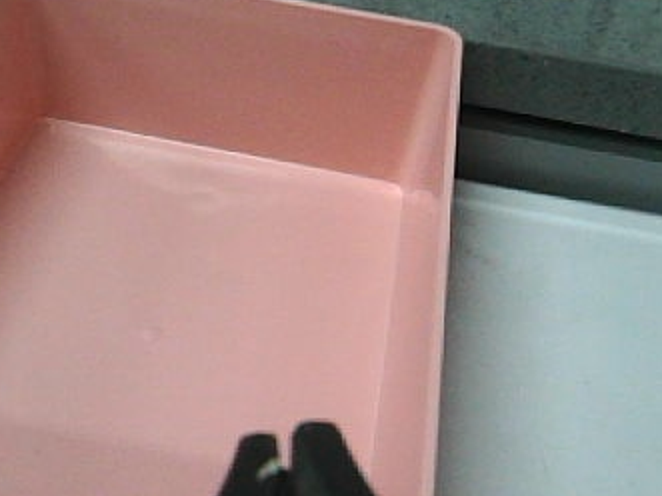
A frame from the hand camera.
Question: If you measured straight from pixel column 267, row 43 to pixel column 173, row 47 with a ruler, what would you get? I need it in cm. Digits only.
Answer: 5.2

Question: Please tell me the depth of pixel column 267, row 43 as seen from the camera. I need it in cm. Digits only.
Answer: 52.0

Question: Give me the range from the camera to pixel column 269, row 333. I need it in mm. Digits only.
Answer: 473

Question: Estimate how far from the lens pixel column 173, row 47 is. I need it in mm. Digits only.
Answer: 527

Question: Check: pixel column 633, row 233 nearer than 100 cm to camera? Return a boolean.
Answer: True

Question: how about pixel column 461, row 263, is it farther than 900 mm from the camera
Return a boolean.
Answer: False

